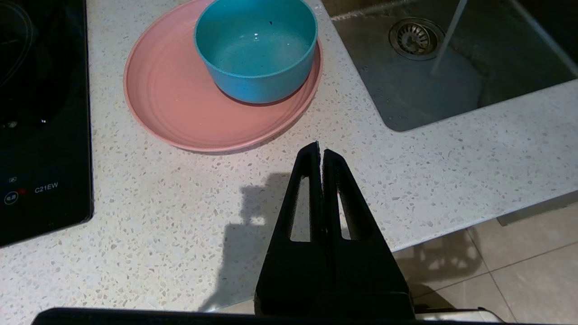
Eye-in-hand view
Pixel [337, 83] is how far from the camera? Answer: Roughly 31.4 cm.
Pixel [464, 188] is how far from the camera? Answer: Roughly 26.4 cm.
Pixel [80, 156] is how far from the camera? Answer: Roughly 29.0 cm.
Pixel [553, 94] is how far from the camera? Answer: Roughly 29.9 cm.
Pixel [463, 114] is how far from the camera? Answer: Roughly 29.3 cm.
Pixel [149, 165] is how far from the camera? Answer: Roughly 28.8 cm.
